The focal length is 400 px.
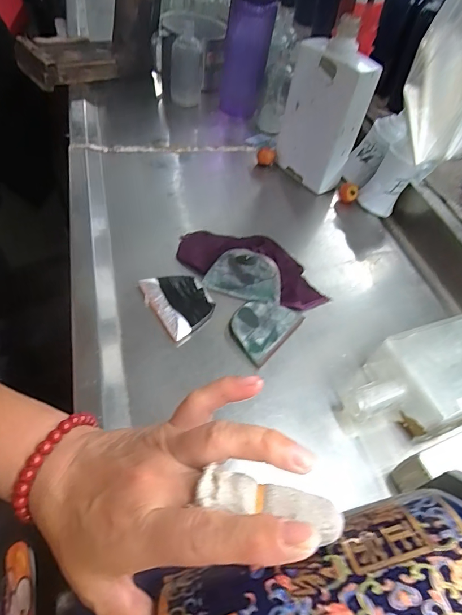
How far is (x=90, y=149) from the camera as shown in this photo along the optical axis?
58.8cm

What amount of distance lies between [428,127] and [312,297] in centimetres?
20.2

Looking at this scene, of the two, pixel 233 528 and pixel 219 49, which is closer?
pixel 233 528

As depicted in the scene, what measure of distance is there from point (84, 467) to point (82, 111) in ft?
2.135

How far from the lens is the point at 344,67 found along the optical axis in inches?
19.08

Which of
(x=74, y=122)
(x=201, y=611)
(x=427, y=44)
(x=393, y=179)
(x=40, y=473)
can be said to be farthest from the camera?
(x=74, y=122)

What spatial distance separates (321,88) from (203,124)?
258 millimetres

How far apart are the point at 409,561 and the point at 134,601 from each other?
0.423 feet

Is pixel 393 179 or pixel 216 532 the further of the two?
pixel 393 179

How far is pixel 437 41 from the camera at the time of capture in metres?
0.348

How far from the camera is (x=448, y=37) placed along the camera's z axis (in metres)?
0.343

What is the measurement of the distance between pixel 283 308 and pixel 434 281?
25.9 cm

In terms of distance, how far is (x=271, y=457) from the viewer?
0.615ft

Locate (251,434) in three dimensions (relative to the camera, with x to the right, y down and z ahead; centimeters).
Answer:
(1.0, 6.0, 19.0)

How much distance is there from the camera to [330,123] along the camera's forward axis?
541 millimetres

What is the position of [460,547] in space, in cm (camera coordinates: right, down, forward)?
(10.1, 10.6, 17.8)

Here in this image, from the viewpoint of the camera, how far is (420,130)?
38.7 cm

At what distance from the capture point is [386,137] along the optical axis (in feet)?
1.921

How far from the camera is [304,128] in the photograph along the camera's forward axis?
0.577 m

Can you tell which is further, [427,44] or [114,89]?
[114,89]

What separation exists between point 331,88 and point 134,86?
0.417 m

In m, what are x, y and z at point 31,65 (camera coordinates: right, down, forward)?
(-0.340, -0.413, 0.685)

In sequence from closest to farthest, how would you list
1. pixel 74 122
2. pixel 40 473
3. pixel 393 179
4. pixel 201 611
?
pixel 201 611
pixel 40 473
pixel 393 179
pixel 74 122
